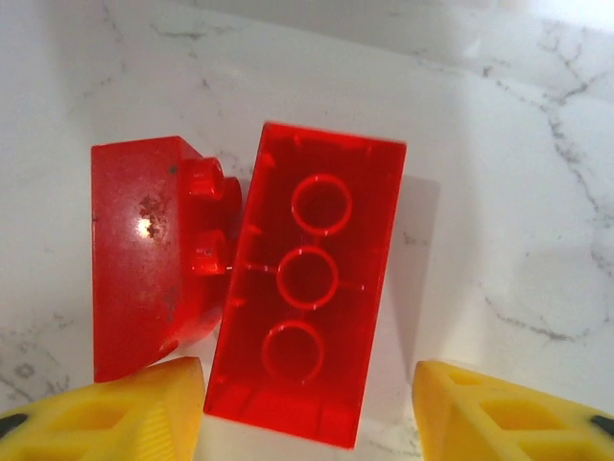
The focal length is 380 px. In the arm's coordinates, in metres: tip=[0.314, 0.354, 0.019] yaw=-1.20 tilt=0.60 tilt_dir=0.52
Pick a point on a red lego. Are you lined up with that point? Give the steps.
Red lego: at (291, 364)
Going straight down, the gripper lands at: (309, 379)
Gap right in the image ≈ -0.002 m
Gap up in the image ≈ 0.007 m
Image right, in the arm's axes = (cos(yaw), sin(yaw)) = (cos(-1.20), sin(-1.20)) = (0.362, -0.932)
Image up, in the arm's axes = (-sin(yaw), cos(yaw)) = (0.932, 0.362)
Move = gap right × image right + gap up × image up = -0.002 × (0.362, -0.932) + 0.007 × (0.932, 0.362) = (0.006, 0.004) m
Target = tip + move = (0.314, 0.354) + (0.006, 0.004) = (0.320, 0.358) m
Distance to move = √(0.006² + 0.004²) = 0.007 m
Lined up (within 0.02 m)? 0.007 < 0.02, so yes
